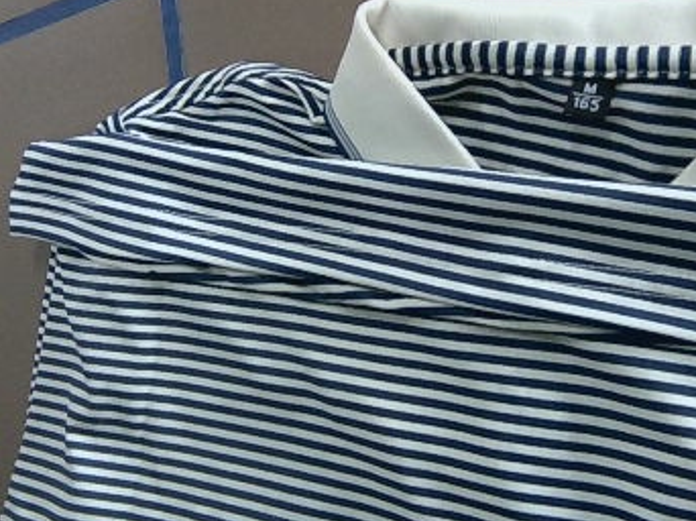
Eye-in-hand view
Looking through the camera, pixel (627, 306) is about 26.2 centimetres away.
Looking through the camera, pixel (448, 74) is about 30.5 centimetres away.
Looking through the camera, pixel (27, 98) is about 44.3 centimetres away.
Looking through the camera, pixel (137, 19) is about 41.4 centimetres away.
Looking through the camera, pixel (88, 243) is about 35.6 centimetres away.
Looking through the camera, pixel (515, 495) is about 28.4 centimetres away.
